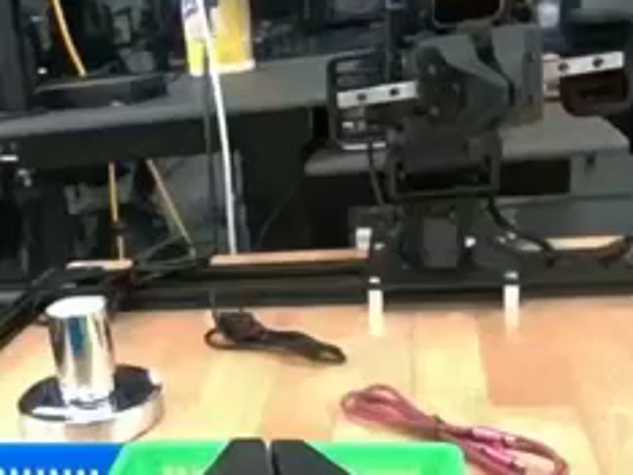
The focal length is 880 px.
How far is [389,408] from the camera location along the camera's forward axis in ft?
1.809

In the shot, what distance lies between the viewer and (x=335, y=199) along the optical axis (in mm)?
1122

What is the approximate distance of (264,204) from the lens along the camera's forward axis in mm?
1140

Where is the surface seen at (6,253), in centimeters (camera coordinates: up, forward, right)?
(-5.0, 289.2, -105.6)

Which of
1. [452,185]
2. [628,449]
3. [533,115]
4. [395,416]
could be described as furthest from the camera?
[452,185]

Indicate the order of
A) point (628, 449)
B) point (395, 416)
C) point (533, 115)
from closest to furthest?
point (628, 449), point (395, 416), point (533, 115)

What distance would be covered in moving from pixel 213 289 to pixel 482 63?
12.82 inches

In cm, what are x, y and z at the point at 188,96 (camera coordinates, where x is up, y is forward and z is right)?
(19.2, 121.9, -17.8)

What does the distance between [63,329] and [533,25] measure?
1.126 feet

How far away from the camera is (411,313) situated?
736 mm

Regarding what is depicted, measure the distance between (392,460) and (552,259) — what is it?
0.426 metres

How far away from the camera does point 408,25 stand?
644 millimetres

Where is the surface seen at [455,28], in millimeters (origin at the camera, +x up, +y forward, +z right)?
(133, 610, 85)

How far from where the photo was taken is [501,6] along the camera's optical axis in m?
0.597

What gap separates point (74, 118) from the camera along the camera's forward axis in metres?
1.195

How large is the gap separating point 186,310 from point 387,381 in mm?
235

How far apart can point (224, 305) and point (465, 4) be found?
0.322m

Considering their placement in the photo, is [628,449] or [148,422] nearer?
[628,449]

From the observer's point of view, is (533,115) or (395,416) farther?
(533,115)

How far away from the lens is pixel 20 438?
53.8 centimetres

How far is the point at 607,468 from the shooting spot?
48.0 centimetres

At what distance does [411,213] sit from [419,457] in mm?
380
